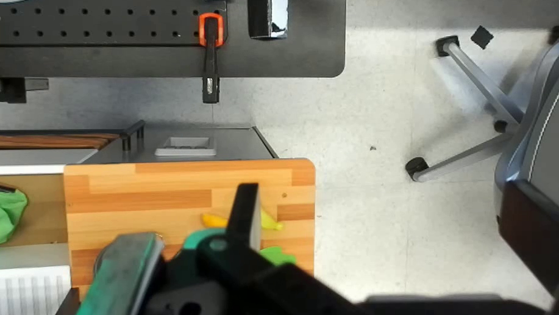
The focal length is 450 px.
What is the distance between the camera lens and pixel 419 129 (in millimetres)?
1324

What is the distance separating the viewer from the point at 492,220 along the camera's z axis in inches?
55.73

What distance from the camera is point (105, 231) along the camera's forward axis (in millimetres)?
720

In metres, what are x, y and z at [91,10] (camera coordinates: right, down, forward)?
(-0.216, -0.170, 0.527)

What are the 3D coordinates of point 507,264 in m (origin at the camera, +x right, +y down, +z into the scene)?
(0.761, 0.355, 1.457)

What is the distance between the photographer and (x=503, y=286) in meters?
1.472

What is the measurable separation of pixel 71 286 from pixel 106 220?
12.1 centimetres

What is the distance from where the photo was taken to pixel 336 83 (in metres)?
1.272

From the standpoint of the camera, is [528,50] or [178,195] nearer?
[178,195]

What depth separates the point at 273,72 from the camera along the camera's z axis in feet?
1.885

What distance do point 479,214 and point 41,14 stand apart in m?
1.315

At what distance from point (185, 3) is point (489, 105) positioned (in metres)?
1.101

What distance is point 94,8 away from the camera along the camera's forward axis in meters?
0.527

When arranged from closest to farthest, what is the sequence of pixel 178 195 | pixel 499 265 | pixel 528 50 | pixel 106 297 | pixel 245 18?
pixel 106 297, pixel 245 18, pixel 178 195, pixel 528 50, pixel 499 265

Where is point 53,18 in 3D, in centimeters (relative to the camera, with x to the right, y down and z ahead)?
(-25.7, -15.9, 52.5)

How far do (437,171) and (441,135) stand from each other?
13.8 cm

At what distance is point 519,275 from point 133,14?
1473mm

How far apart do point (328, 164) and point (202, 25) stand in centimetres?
83.8

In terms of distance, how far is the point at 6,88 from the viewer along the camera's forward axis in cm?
58.6

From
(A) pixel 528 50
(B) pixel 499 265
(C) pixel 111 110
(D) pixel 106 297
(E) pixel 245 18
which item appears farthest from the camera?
(B) pixel 499 265

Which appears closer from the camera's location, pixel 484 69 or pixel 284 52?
pixel 284 52

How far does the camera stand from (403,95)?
4.259 feet

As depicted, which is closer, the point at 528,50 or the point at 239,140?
the point at 239,140
